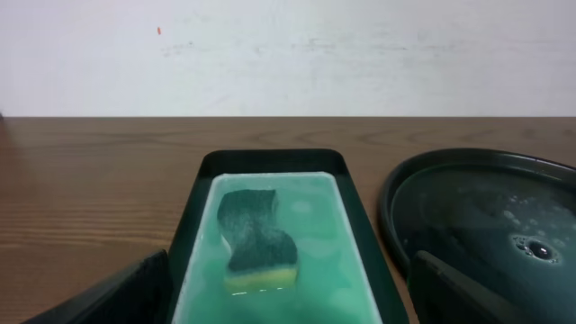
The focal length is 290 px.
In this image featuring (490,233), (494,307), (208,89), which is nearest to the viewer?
(494,307)

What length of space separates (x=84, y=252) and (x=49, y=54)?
0.44 meters

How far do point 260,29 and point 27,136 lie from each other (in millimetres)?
463

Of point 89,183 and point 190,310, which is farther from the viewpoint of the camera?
point 89,183

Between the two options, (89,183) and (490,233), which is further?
(89,183)

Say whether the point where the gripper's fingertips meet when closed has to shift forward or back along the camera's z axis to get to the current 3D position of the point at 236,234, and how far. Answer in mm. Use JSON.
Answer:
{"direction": "forward", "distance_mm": 192}

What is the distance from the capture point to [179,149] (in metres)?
0.49

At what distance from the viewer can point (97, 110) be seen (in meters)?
0.59

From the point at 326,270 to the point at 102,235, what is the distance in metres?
0.25

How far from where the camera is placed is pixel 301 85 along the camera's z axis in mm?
571

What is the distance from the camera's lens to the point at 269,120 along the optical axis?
1.950 ft

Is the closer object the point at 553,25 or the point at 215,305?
the point at 215,305

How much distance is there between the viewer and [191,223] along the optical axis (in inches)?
12.72

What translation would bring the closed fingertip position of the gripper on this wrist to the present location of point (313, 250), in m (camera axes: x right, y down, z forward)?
(0.025, 0.058, 0.209)

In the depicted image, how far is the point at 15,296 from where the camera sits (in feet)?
0.84

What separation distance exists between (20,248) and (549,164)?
0.68m

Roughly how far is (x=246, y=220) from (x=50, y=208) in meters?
0.26

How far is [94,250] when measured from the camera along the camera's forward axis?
302 mm

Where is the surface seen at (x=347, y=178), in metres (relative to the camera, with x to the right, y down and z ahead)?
(0.074, 0.021, 0.379)

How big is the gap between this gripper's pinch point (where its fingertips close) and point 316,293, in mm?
187

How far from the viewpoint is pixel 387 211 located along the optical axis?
0.34 metres

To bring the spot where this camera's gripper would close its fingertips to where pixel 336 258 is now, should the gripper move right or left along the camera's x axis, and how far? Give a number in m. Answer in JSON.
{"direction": "right", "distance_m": 0.047}

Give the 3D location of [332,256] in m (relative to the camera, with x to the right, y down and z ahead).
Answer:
(0.043, 0.096, 0.297)

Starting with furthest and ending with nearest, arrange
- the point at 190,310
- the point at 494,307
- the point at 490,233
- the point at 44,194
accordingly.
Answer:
the point at 44,194
the point at 490,233
the point at 190,310
the point at 494,307

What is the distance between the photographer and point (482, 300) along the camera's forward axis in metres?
0.06

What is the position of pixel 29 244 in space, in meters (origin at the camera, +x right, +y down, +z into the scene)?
(-0.278, 0.087, 0.308)

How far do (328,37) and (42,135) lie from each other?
0.55 m
